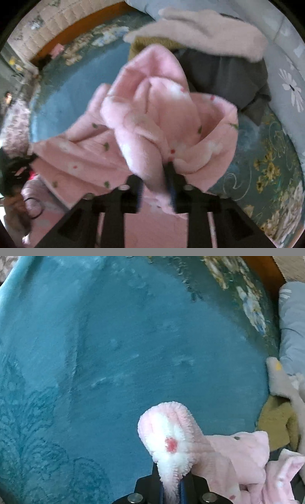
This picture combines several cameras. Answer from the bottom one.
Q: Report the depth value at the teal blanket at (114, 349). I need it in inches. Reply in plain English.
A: 6.9 inches.
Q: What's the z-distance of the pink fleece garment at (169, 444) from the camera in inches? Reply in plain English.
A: The camera is 4.1 inches from the pink fleece garment at (169, 444).
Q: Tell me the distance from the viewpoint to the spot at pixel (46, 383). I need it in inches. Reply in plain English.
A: 5.1 inches or so.
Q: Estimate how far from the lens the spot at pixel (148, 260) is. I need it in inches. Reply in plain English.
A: About 9.1 inches from the camera.
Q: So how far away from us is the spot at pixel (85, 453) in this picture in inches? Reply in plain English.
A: About 5.4 inches from the camera.
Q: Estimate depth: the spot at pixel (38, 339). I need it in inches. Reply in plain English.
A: Looks like 5.1 inches.
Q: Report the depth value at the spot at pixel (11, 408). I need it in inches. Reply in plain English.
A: I'd say 4.3 inches.
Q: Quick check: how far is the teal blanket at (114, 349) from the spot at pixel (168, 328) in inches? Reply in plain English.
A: Estimated: 3.3 inches.
